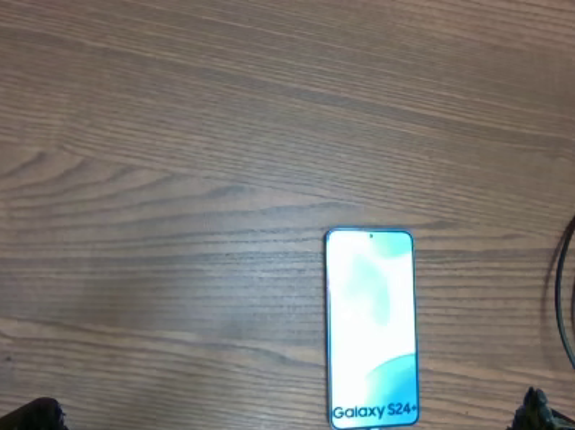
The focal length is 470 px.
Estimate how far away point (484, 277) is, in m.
0.412
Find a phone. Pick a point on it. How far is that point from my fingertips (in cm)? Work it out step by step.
Where the fingertips would meet: at (291, 426), depth ≈ 9.5 cm
Phone: at (373, 370), depth ≈ 37.1 cm
Ahead = object depth - fingertip depth = 37.1 - 9.5 = 27.6 cm
Right of the fingertips ≈ 6.2 cm
Down from the fingertips ≈ 5.3 cm
Straight-line distance = √(ahead² + right² + down²) = √(27.6² + 6.2² + 5.3²) = 28.8 cm
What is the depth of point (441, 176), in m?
0.413
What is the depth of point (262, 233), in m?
0.370
